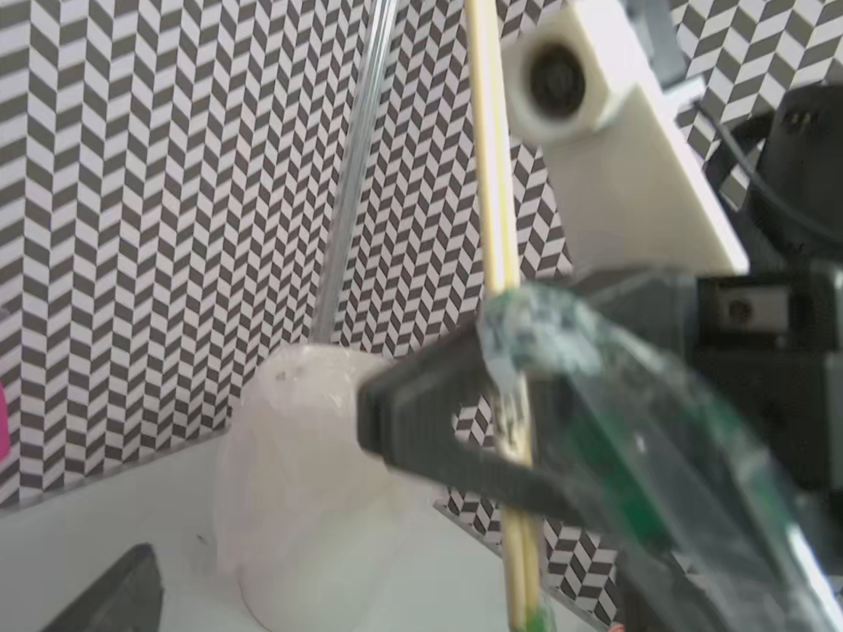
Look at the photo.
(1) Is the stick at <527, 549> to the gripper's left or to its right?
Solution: Right
